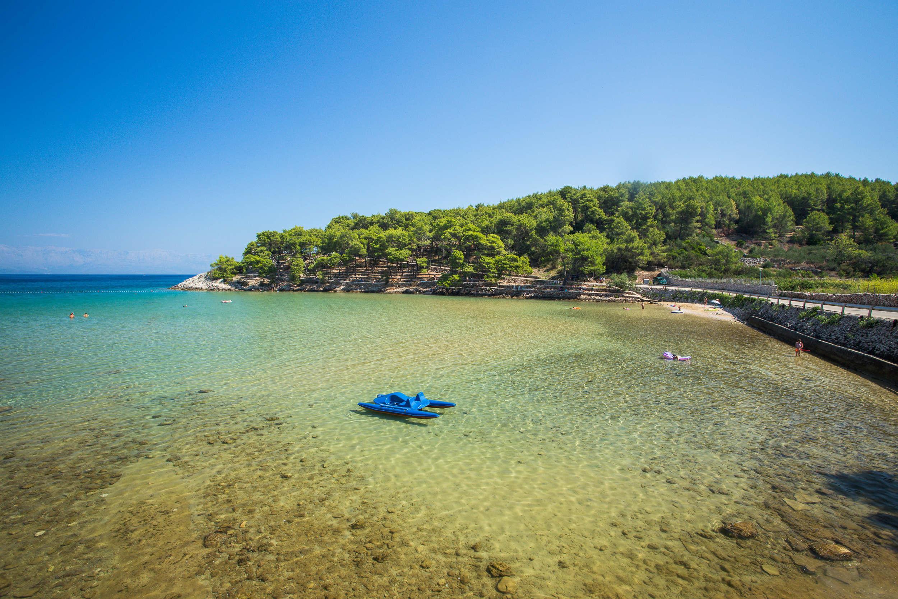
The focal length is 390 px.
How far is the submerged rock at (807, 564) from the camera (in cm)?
545.3
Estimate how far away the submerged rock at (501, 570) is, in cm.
534.0
